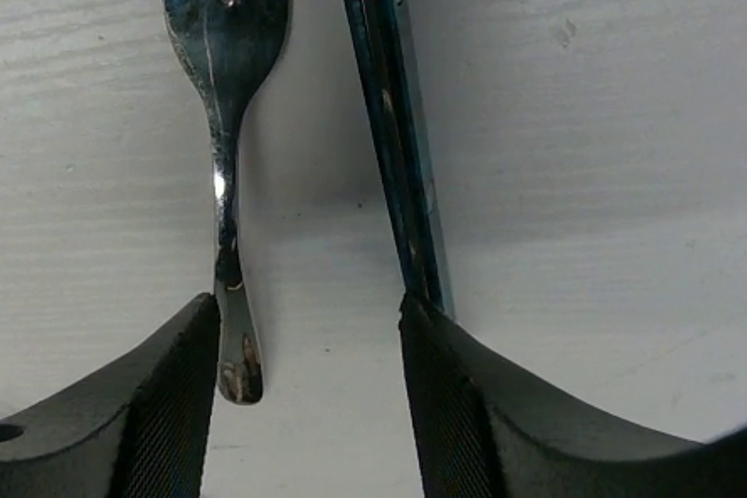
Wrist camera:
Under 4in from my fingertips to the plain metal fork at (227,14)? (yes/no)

Yes.

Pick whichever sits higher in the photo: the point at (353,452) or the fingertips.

The fingertips.

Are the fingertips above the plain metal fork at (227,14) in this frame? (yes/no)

No.

